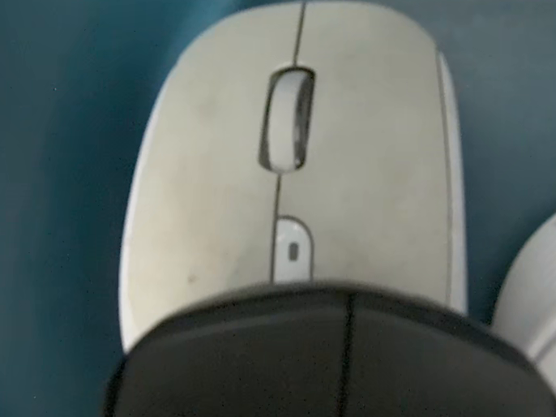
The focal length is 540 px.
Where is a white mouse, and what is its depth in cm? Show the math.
Pixel: (297, 176)
Edges: (132, 183), (460, 148)
Apparent size = sqrt((460 - 132)^2 + (183 - 148)^2) = 330 px
Actual size ≈ 5.5 cm
Distance = focal length * actual size / apparent size = 540 * 5.5 / 330 = 9.0 cm
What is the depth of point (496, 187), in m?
0.11
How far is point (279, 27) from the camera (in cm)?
9.3
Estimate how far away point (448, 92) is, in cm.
9.1
